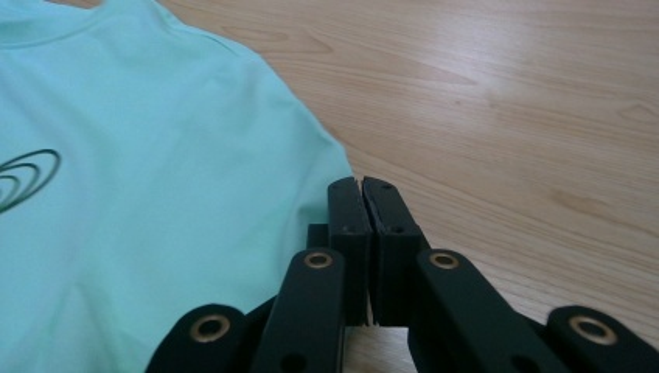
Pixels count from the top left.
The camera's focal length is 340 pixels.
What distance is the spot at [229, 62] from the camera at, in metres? Estimated at 0.160 metres.
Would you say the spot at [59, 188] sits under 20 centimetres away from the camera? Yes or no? yes
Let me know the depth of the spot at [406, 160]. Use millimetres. Depth: 137 millimetres.
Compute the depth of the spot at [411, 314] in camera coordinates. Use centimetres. Depth: 7.6 centimetres.
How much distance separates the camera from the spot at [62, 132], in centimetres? 14.1 centimetres or so.
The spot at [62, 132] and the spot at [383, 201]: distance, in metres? It comes to 0.139 metres.
